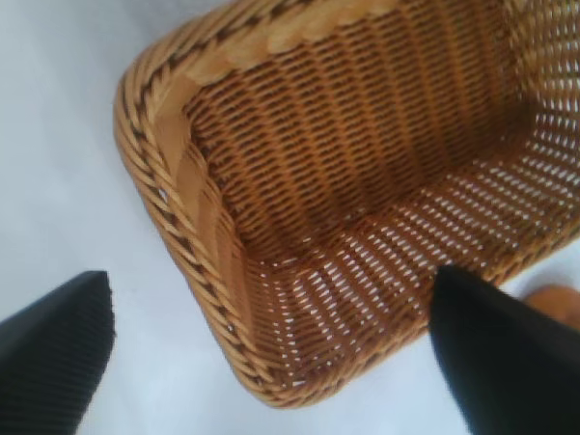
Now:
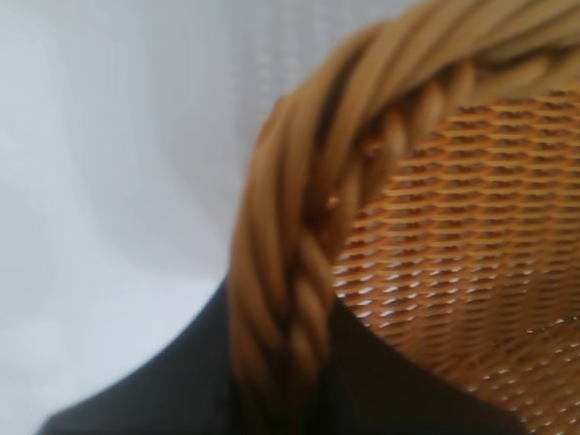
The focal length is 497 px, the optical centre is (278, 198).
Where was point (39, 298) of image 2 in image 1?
[75, 174]
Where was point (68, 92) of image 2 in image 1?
[77, 3]
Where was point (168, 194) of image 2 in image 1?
hidden
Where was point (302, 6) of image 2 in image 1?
out of view
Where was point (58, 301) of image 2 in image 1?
[90, 176]
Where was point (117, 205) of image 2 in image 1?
hidden
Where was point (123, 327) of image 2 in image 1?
hidden
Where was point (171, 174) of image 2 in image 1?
hidden
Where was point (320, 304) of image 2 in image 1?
on the gripper
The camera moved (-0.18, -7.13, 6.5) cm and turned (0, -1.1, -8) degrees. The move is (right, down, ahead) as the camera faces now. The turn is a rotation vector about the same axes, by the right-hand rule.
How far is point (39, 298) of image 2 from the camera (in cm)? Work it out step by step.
Same point in image 1: (75, 174)
Lens distortion: small
Corrected for the turn = (75, 174) rotated by (0, 1.1, 8) degrees = (91, 147)
Parallax in y = 147 − 298 = -151 px
Pixels from centre = 147 − 198 = -51 px
Depth = (focal length × move down − pixels from centre × move ahead) / parallax = (497 × (-7.13) − (-51) × 6.5) / (-151) = (-3543.61 − (-331.5)) / (-151) = -3212.11 / (-151) = 21.3 cm
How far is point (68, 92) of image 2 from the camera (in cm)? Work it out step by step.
Same point in image 1: (77, 3)
Lens distortion: small
Corrected for the turn = (77, 3) rotated by (0, 1.1, 8) degrees = (117, -21)
Parallax in y = -21 − 92 = -113 px
Pixels from centre = -21 − 198 = -219 px
Depth = (focal length × move down − pixels from centre × move ahead) / parallax = (497 × (-7.13) − (-219) × 6.5) / (-113) = (-3543.61 − (-1423.5)) / (-113) = -2120.11 / (-113) = 18.8 cm
